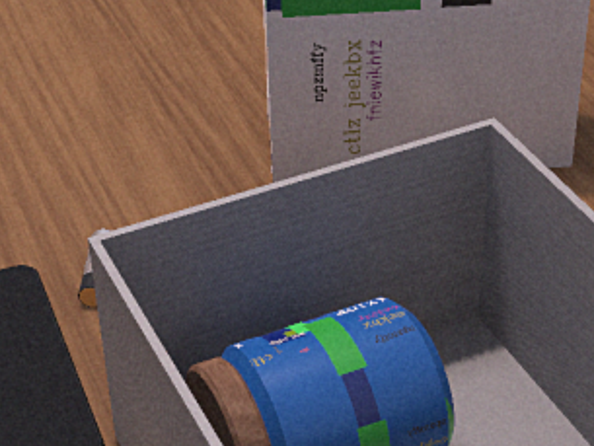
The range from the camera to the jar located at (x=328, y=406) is 25.0 inches.
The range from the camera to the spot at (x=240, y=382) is 25.1 inches.
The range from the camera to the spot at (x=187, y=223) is 26.3 inches.
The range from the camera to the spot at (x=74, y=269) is 32.6 inches.
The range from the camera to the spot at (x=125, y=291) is 24.6 inches.
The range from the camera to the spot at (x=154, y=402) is 24.4 inches.
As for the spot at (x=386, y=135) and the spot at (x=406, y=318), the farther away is the spot at (x=386, y=135).
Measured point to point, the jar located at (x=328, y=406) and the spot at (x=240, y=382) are 1.5 inches apart.
